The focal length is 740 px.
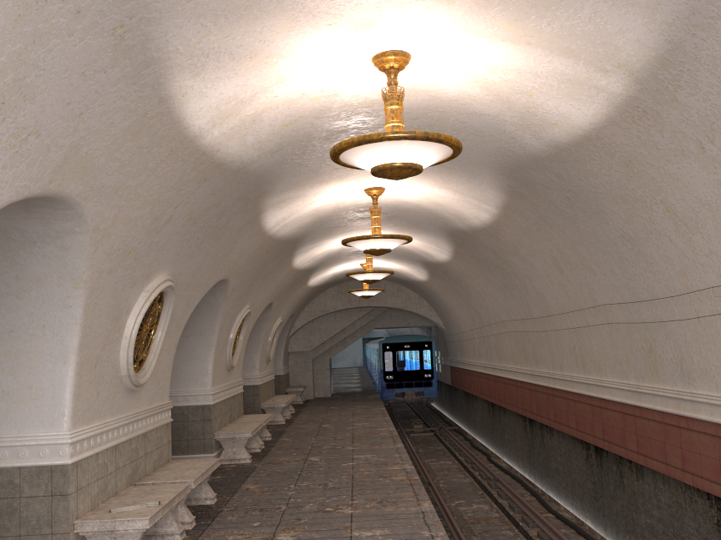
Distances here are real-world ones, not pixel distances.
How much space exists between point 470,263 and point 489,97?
26.6ft

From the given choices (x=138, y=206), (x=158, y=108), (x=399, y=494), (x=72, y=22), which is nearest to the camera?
(x=72, y=22)

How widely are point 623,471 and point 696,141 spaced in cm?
552

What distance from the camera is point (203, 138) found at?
5931 millimetres

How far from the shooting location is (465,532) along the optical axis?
10.9 metres

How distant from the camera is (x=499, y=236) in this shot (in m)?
11.1

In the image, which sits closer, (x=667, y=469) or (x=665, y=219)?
(x=665, y=219)

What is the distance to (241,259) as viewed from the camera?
1076 cm

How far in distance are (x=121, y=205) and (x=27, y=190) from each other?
1373mm

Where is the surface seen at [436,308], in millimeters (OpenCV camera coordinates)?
(2454, 1239, 23842)

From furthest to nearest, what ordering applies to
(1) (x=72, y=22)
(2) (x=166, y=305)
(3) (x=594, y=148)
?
(2) (x=166, y=305) > (3) (x=594, y=148) > (1) (x=72, y=22)

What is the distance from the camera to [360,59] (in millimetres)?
5681

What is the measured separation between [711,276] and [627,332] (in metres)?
2.42

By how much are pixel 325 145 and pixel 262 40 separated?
2970mm

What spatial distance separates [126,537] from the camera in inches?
239

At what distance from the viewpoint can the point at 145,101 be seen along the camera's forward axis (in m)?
4.74

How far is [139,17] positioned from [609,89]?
3310mm

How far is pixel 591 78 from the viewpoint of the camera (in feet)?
17.5

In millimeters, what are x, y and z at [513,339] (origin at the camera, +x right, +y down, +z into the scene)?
(3054, 1384, 14732)

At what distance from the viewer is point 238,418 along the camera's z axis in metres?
14.4

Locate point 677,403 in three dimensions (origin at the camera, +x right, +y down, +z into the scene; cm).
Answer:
(320, 135, 741)

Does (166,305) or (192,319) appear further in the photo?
(192,319)
